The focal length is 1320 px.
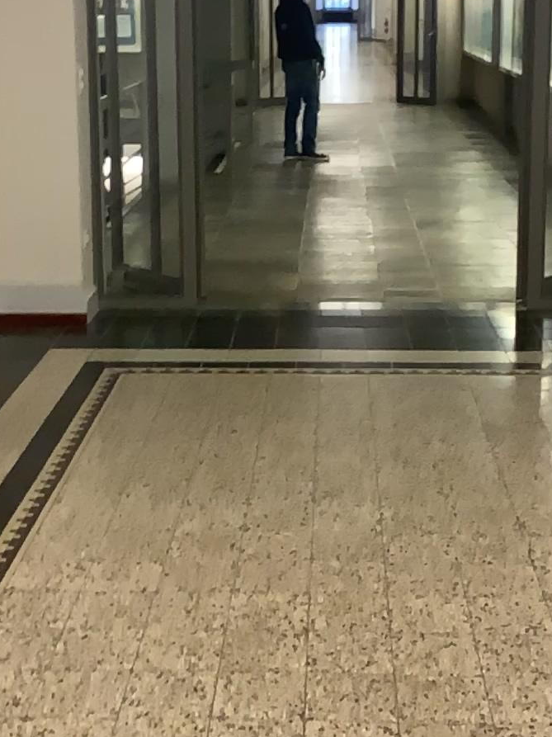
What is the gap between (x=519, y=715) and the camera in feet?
9.57

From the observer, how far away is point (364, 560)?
368 cm

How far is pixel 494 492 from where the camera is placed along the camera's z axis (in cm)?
414

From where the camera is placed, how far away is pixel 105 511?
4017 millimetres

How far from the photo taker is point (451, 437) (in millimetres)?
4640

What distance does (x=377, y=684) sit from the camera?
120 inches

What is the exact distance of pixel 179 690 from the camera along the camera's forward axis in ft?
9.93

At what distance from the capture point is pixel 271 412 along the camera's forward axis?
4.92 meters

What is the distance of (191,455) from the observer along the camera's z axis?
448cm
